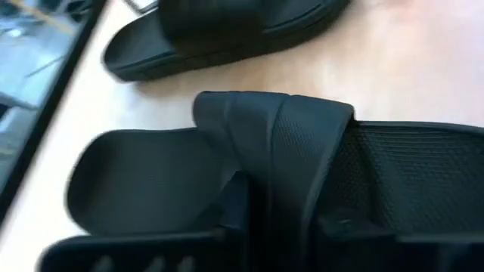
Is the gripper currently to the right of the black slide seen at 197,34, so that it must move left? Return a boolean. True
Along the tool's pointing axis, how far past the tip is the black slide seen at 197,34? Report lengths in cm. Around 8.7 centimeters.
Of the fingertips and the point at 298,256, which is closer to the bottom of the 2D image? The point at 298,256.
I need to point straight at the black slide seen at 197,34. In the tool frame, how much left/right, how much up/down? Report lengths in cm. 4.2 centimeters left and 6.6 centimeters up.
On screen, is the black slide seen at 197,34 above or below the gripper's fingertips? Above.
